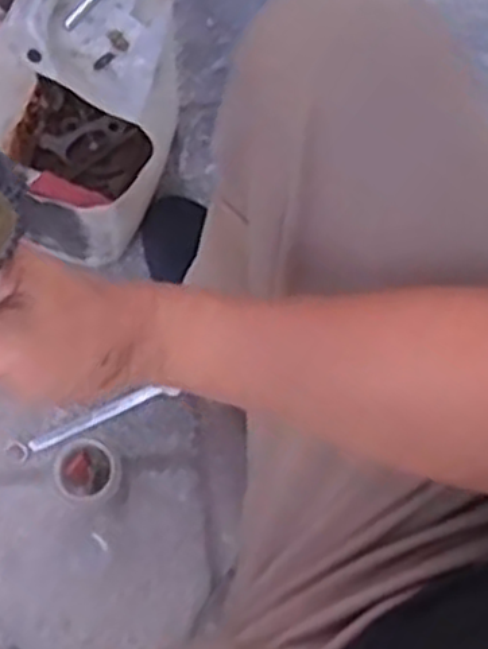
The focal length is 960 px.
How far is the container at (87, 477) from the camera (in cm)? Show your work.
Edge pixels: (52, 472), (123, 472)
True span ≈ 6.6 cm
Span in the image = 123 − 52 = 71 px
Depth = focal length × true span ÷ span in the image = 960 × 6.6 ÷ 71 = 89.2 cm
